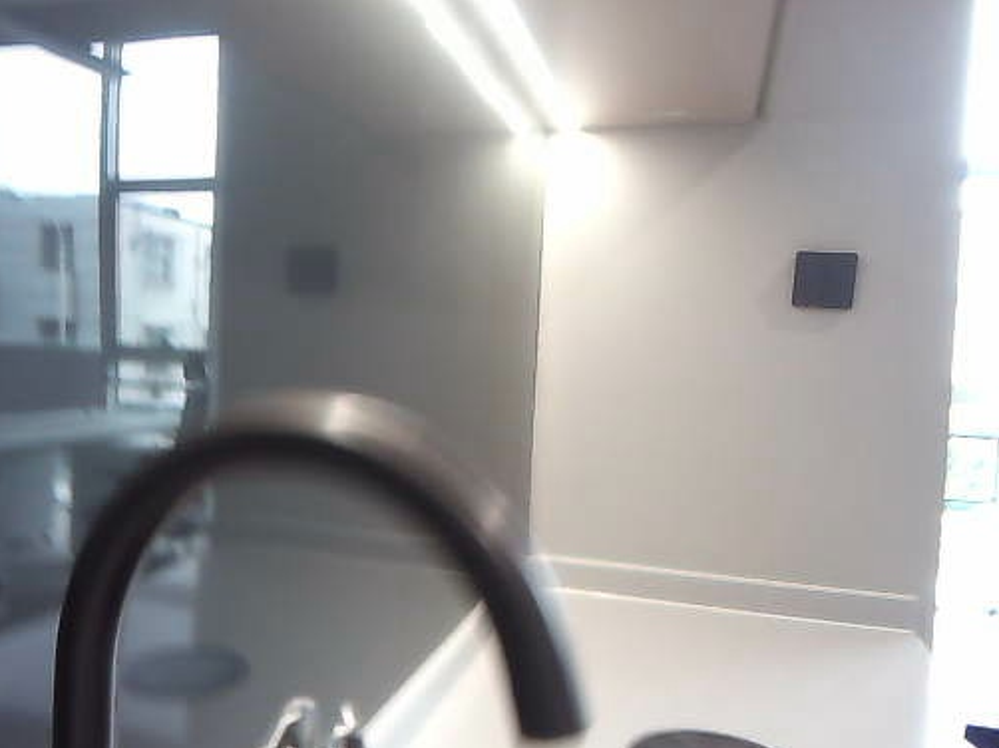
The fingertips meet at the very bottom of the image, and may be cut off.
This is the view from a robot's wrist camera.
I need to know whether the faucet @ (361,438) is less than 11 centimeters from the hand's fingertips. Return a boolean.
false
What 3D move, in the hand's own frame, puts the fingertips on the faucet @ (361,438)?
left: 0.8 centimeters, down: 7.0 centimeters, forward: 16.9 centimeters
